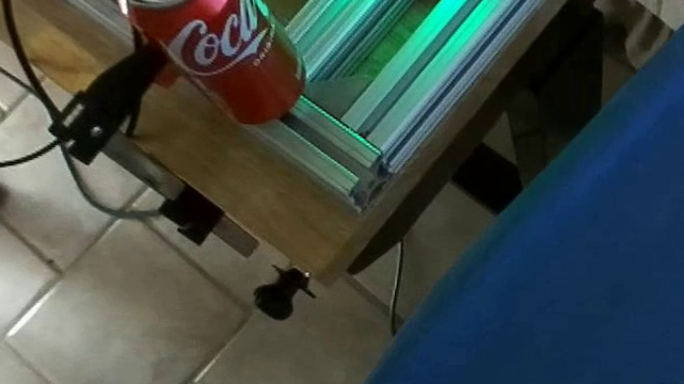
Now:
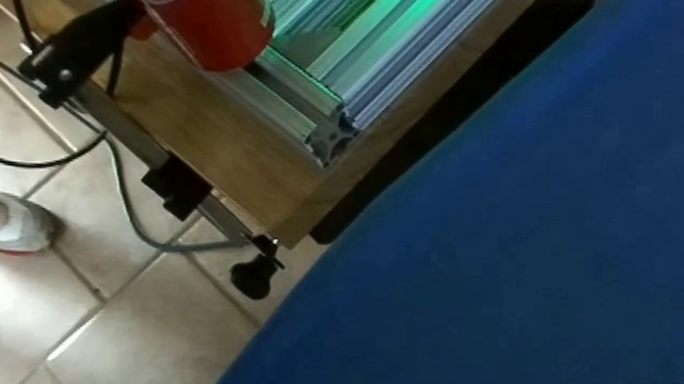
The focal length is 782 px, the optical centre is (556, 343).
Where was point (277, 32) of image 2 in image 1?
[308, 79]
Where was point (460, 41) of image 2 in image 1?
[482, 75]
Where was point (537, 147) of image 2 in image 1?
[595, 224]
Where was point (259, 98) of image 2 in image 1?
[294, 147]
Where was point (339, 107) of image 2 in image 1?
[379, 158]
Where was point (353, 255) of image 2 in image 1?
[433, 335]
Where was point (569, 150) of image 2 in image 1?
[625, 227]
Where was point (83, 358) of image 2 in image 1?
[46, 333]
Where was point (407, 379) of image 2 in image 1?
out of view
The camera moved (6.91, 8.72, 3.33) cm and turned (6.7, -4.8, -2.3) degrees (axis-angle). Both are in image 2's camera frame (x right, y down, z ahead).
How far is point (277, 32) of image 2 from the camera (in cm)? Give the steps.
Same point in image 1: (308, 79)
Lens distortion: small
With the camera's turn undone = (308, 79) rotated by (-6.7, 4.8, 2.3) degrees = (393, 174)
Parallax in y = 174 - 32 = 142 px
Pixels from centre = 174 - 343 = -169 px
Depth = (focal length * move down - pixels from centre * move ahead) / parallax = (782 * 8.72 - (-169) * 3.33) / 142 = (6819.04 - (-562.77)) / 142 = 7381.81 / 142 = 52.0 cm
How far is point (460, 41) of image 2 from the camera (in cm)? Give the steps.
Same point in image 1: (482, 75)
Lens distortion: small
With the camera's turn undone = (482, 75) rotated by (-6.7, 4.8, 2.3) degrees = (558, 173)
Parallax in y = 173 - 41 = 132 px
Pixels from centre = 173 - 343 = -170 px
Depth = (focal length * move down - pixels from centre * move ahead) / parallax = (782 * 8.72 - (-170) * 3.33) / 132 = (6819.04 - (-566.1)) / 132 = 7385.14 / 132 = 55.9 cm
